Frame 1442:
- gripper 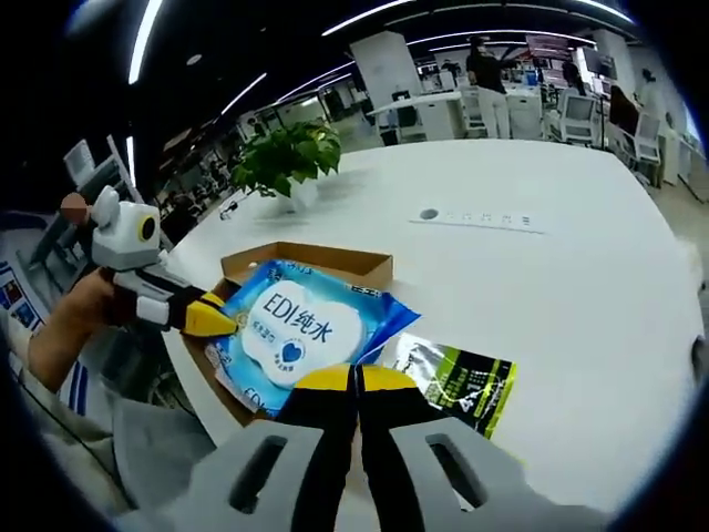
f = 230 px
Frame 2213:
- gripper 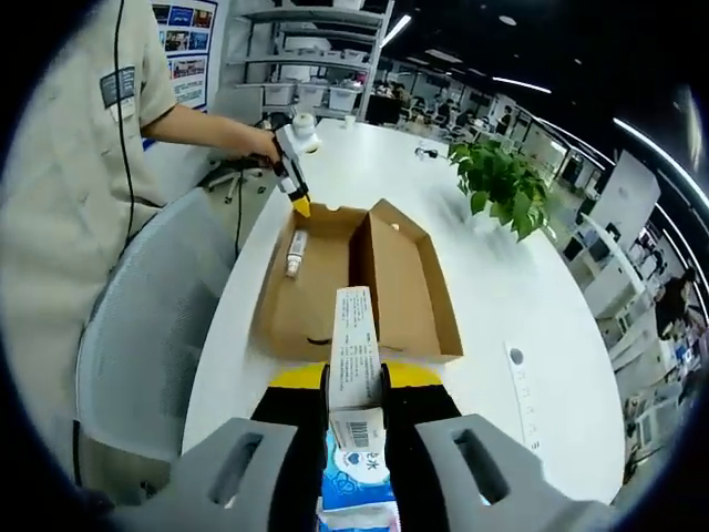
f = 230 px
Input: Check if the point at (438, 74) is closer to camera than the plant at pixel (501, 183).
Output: No
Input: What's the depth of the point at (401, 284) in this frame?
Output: The camera is 39.1 centimeters from the point at (401, 284).
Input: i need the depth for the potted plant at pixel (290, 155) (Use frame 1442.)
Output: It's about 61.7 centimeters away.
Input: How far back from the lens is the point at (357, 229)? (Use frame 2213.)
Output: Approximately 49.9 centimeters.
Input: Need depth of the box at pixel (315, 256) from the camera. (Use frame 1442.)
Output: Depth: 45.6 centimeters.
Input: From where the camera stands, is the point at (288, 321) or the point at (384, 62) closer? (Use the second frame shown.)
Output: That's the point at (288, 321).
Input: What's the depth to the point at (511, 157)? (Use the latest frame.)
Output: The point at (511, 157) sits about 48.3 centimeters away.
